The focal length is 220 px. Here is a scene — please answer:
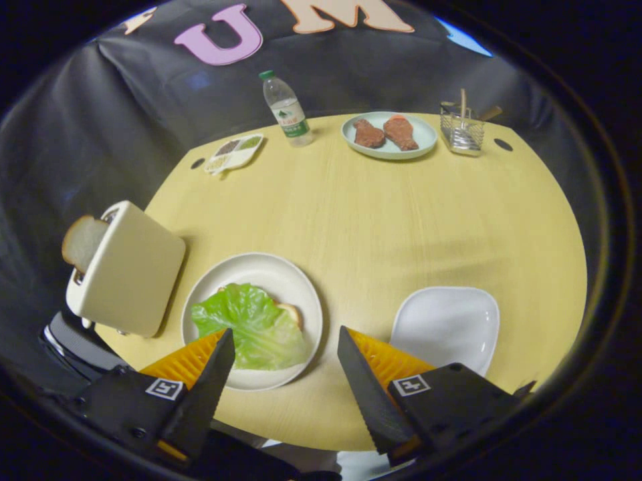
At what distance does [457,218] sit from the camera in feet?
0.96

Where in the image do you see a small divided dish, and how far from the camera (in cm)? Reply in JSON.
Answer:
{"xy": [233, 153], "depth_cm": 52.7}

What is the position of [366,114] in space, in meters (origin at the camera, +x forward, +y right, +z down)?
(0.469, 0.129, -0.369)

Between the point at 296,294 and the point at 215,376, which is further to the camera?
the point at 296,294

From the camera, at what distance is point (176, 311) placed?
0.30m

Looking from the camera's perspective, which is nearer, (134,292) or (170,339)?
(134,292)

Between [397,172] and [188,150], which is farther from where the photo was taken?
[188,150]

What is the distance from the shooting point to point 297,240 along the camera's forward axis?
0.33m

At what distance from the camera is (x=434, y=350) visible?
19.9 centimetres

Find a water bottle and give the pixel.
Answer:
(287, 111)

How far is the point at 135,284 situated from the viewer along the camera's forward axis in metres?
0.24

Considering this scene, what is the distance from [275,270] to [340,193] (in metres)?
0.19

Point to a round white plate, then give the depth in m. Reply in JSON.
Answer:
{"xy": [258, 270], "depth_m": 0.304}

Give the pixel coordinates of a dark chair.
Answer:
(77, 345)

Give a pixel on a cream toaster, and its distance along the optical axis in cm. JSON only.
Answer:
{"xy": [127, 270], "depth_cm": 23.2}

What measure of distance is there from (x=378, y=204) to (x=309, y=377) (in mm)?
301

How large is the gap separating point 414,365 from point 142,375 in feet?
0.42

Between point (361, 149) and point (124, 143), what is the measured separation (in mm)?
895

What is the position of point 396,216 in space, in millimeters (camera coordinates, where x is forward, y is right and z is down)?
(319, 116, -42)

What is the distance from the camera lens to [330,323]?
0.833 feet

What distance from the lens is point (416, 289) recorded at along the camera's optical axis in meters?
0.25

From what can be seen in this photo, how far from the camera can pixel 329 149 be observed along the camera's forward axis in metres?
0.45

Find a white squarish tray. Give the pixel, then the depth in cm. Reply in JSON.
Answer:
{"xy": [449, 324], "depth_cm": 21.0}
